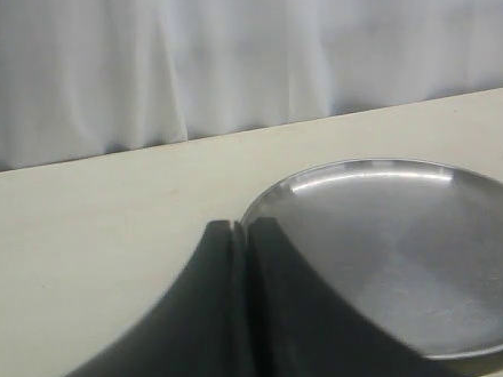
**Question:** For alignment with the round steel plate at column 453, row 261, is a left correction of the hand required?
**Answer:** no

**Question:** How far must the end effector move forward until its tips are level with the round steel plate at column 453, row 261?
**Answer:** 26.6 cm

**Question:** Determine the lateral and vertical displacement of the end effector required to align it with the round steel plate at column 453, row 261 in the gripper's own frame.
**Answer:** right: 15.8 cm and down: 16.7 cm

